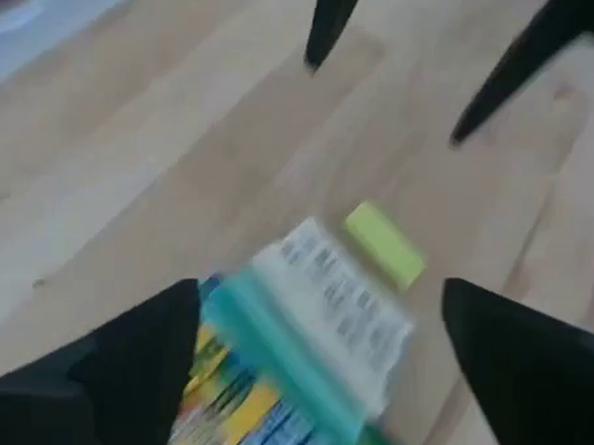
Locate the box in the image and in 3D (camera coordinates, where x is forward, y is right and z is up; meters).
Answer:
(295, 346), at (0.162, -0.001, -0.048)

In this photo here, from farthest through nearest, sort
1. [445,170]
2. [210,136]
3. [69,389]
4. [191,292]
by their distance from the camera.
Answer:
[445,170] → [210,136] → [191,292] → [69,389]

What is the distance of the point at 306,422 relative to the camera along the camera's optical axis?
159mm

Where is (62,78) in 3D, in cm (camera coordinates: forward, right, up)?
(23.6, -13.4, 8.2)

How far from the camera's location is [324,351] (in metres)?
0.163

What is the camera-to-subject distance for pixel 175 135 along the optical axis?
0.237m

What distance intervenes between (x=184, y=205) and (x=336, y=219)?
83mm

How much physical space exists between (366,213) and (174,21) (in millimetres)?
173

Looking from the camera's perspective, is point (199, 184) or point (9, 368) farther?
point (199, 184)

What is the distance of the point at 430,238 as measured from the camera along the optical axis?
24.5cm

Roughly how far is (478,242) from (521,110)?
114mm

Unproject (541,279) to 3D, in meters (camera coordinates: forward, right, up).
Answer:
(0.249, 0.142, -0.034)

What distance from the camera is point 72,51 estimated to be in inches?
9.63

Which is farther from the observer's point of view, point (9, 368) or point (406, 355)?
point (406, 355)

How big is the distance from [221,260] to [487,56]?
0.809 ft

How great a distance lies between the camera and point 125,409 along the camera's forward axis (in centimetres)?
6.8

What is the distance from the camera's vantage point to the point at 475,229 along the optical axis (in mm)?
253

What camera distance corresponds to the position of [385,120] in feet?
0.889
